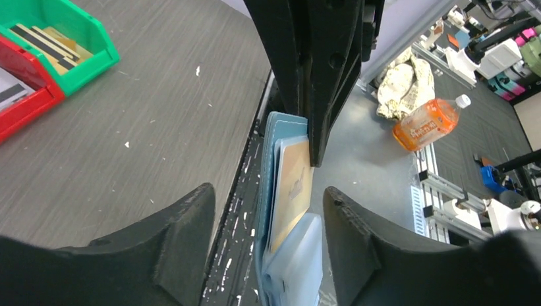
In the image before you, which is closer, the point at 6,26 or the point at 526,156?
the point at 6,26

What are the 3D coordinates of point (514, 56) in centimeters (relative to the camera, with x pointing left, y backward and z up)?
(-333.3, -383.3, 131.2)

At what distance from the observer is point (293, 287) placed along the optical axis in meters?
0.141

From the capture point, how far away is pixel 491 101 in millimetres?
4055

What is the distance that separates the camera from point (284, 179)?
141mm

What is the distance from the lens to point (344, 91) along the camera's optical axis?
200 millimetres

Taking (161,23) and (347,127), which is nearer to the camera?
(161,23)

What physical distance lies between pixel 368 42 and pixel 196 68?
1.679 ft

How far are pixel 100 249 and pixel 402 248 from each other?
0.067 meters

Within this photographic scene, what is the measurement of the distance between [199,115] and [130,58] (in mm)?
174

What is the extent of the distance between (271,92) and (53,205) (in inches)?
18.97

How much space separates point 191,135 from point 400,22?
0.631 metres

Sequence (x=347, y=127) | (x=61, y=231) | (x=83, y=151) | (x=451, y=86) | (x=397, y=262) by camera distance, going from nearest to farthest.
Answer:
(x=397, y=262) < (x=61, y=231) < (x=83, y=151) < (x=347, y=127) < (x=451, y=86)

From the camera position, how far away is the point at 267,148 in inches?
4.99

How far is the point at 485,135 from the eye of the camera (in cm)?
339.8

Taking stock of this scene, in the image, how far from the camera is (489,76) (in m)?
4.082

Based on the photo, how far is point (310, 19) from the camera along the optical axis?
0.128 m

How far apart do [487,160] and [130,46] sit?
3694 millimetres

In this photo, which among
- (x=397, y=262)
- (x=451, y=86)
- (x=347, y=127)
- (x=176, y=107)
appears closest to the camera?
(x=397, y=262)

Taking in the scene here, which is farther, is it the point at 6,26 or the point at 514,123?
the point at 514,123

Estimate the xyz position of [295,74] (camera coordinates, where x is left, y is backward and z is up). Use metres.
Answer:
(-0.014, -0.157, 0.043)

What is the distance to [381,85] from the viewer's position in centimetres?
86.2

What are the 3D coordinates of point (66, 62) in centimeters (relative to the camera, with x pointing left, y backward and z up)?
(34.2, -47.5, 15.2)
